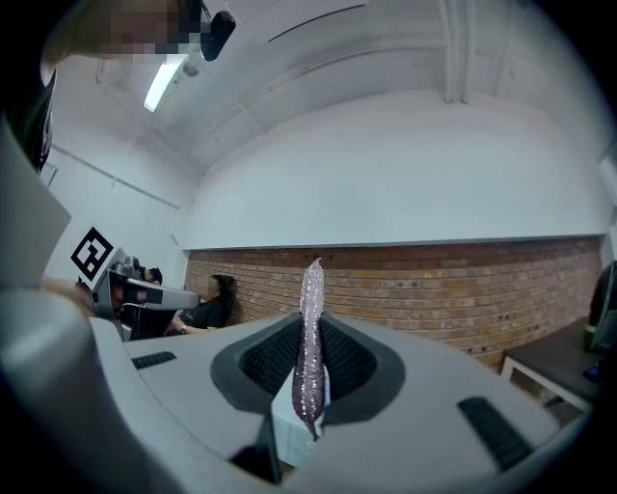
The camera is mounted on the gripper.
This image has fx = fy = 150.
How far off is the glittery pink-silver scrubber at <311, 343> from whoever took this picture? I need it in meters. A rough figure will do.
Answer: About 0.1 meters from the camera.
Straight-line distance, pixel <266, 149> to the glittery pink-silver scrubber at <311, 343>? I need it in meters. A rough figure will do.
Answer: I'd say 2.0 meters.
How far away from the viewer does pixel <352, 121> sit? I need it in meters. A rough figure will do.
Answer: I'd say 1.1 meters.
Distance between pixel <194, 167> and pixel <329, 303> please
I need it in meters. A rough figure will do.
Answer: Approximately 3.4 meters.
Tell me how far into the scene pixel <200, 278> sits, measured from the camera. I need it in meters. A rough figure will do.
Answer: The camera is 1.7 meters from pixel <200, 278>.
